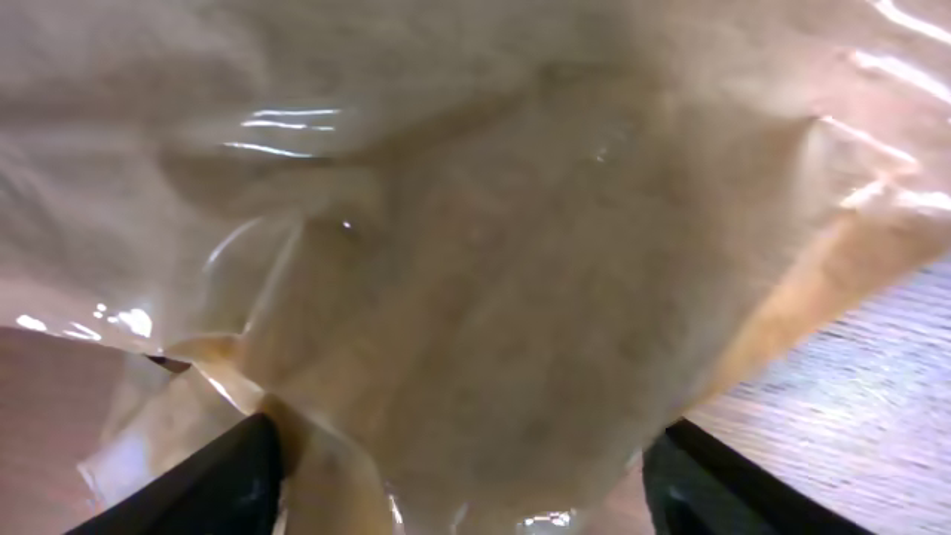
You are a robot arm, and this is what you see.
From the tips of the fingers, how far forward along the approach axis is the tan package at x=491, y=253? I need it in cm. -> That'd be 1.0 centimeters.
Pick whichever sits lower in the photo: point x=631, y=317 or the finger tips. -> The finger tips are lower in the photo.
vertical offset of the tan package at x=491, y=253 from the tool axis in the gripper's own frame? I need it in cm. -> Approximately 3.6 centimeters up.
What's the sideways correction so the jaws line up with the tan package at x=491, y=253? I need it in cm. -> Roughly 0.4 centimeters right for the tan package at x=491, y=253.
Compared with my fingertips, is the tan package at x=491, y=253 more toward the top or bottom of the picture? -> The tan package at x=491, y=253 is nearer the top of the picture than the fingertips.
